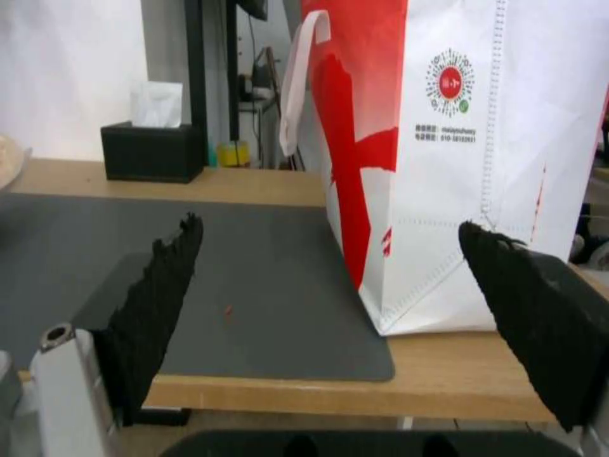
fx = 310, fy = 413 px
How far back is point <389, 98> relative to point <161, 297>, as seen by the camera? Give it in inches.

7.6

distance camera point <281, 314>
Give it in inches.

14.2

point <218, 245> vs point <163, 287>, which is further away

point <218, 245>

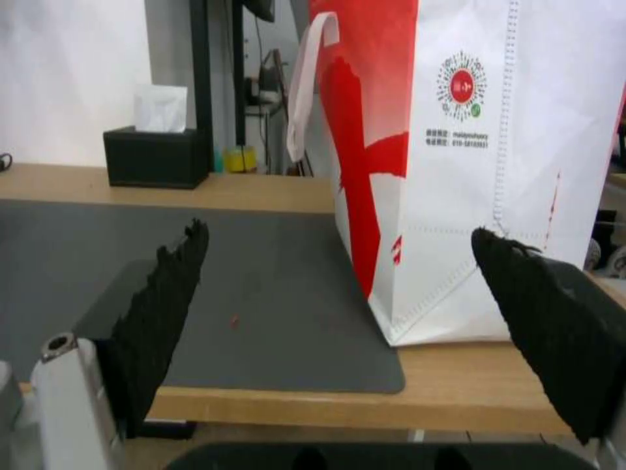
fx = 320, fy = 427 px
How far back is point <495, 343> relative to point <66, 348>, as seen by the camera? Give it in inches.

11.1

distance camera point <379, 62>
Give it in inches.

11.5

point <239, 421> vs point <256, 277>, which is further away

point <256, 277>

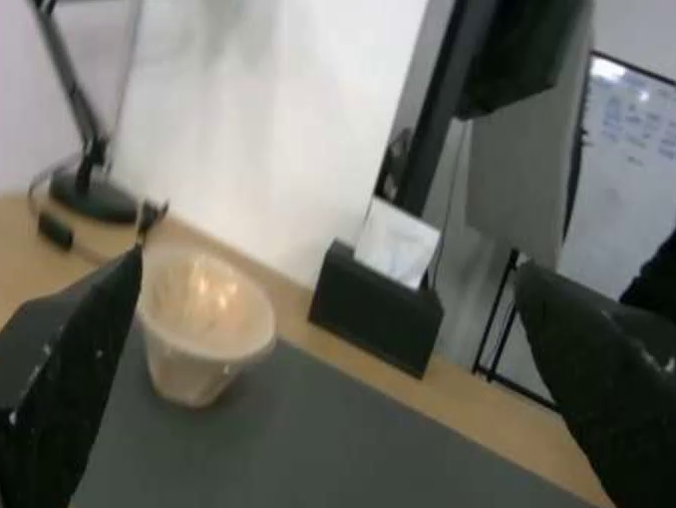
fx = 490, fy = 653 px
How far back is point <630, 97> relative to point <375, 380>, as seen by the camera? Give it in inches.

74.0

distance camera point <196, 353>
Give it in inches.

15.6

point <241, 361> vs point <139, 104>, which is further away

point <139, 104>

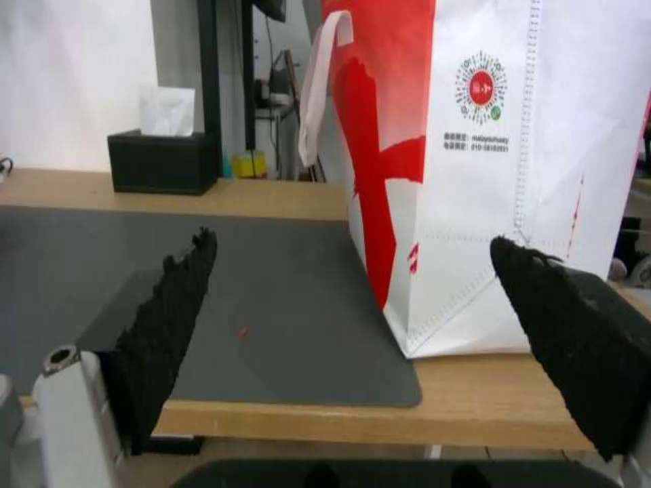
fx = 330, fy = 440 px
How far back is point <249, 47> relative to point <117, 66>, as seen by the camera? Give it in inches.

23.6

distance camera point <208, 116>
Give it in inches.

38.2

point <68, 386> vs point <597, 189>, which is further away

point <597, 189>

